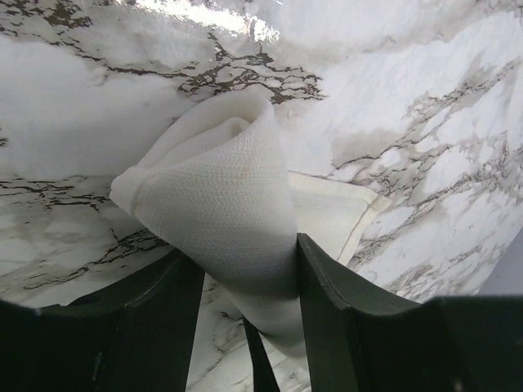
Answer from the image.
The distance from the fingertips to the cream-white napkin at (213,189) is 51 mm.
